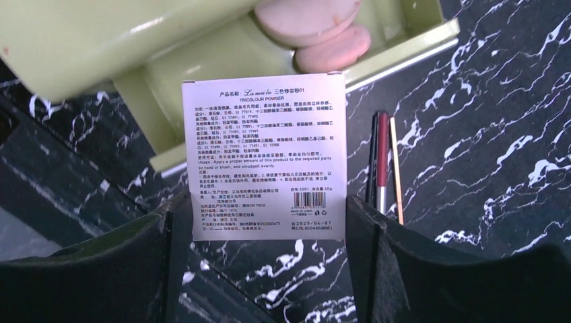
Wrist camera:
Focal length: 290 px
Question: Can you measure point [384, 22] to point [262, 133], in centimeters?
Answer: About 18.3 cm

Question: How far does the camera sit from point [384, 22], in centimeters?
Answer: About 25.0 cm

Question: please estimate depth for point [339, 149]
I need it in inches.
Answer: About 5.4 in

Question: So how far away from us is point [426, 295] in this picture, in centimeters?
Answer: About 6.1 cm

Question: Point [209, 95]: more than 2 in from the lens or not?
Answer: Yes

